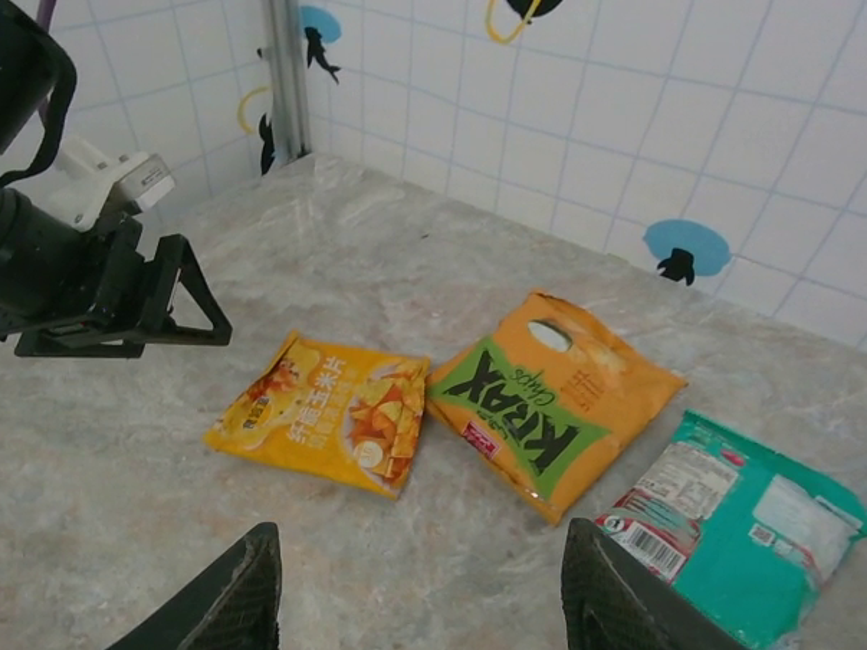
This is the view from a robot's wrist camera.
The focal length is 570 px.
[request] Tap the teal packet at x=744, y=528 on its side nearest the orange packet at x=331, y=410. Does it scoot right or left as the camera sees it?
[reply] right
[request] Which direction, as seen by the camera, would carry the orange packet at x=331, y=410 away from the teal packet at x=744, y=528 rather than toward it: right or left?
[reply] left
